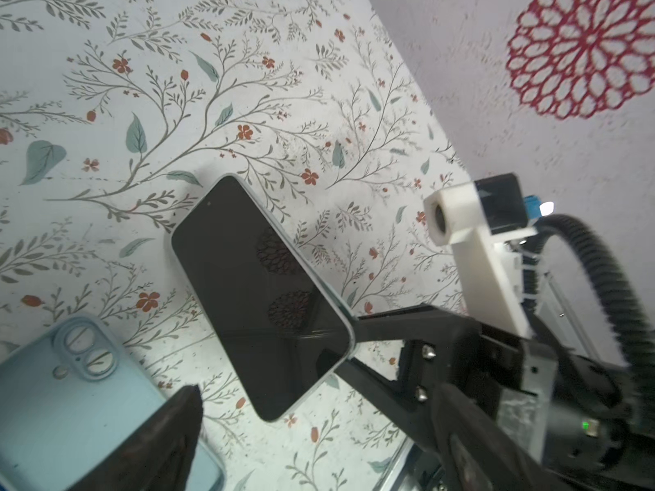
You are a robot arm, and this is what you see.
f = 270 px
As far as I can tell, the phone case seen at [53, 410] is 0.165 meters from the camera.
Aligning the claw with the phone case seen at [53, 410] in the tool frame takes 0.157 meters left and 0.071 meters down.
